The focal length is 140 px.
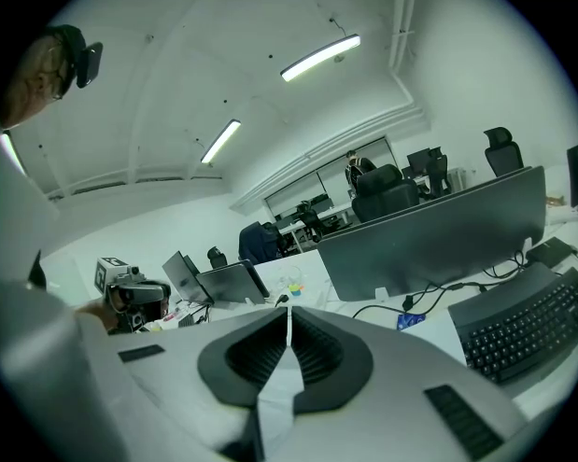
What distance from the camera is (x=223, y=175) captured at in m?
4.305

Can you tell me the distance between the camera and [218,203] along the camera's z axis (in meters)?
3.839

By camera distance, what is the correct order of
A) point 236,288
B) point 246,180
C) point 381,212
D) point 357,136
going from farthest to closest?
1. point 246,180
2. point 357,136
3. point 381,212
4. point 236,288

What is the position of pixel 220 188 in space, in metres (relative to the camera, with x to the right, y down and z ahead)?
(-2.139, -1.361, 4.106)

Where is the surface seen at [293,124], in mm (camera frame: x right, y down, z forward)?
(109, -2573, 2959)

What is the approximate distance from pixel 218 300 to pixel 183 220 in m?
2.817

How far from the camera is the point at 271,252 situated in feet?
5.062

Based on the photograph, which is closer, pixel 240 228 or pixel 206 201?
pixel 206 201

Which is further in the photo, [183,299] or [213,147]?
[213,147]

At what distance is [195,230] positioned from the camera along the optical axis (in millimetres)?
3014

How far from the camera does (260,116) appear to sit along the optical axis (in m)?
2.661

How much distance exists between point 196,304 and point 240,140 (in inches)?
146.96

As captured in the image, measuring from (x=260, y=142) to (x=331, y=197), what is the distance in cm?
239.7

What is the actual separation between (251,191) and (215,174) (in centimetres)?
168.4

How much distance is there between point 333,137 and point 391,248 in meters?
2.758

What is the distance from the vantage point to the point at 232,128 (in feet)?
6.603

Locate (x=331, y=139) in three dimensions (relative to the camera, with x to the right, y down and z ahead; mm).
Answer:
(813, -1751, 2373)

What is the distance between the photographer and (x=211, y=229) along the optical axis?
3.357m

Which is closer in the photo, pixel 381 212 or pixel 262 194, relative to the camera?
pixel 381 212

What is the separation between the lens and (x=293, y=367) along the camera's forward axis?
0.949ft

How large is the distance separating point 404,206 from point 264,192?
3507 mm

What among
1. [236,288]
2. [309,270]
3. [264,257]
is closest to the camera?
[236,288]

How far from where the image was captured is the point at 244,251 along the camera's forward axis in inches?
63.89
